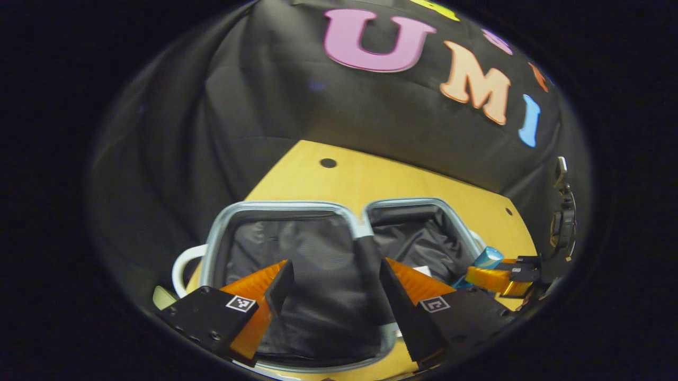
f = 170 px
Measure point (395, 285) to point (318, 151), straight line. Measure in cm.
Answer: Around 55.0 centimetres
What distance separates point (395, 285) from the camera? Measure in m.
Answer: Around 0.089 metres
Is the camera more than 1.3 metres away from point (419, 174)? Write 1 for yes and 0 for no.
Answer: 0
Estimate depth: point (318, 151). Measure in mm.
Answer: Around 573 millimetres
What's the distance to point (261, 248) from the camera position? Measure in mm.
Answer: Around 237 millimetres
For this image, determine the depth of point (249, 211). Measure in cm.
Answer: Around 25.5 centimetres
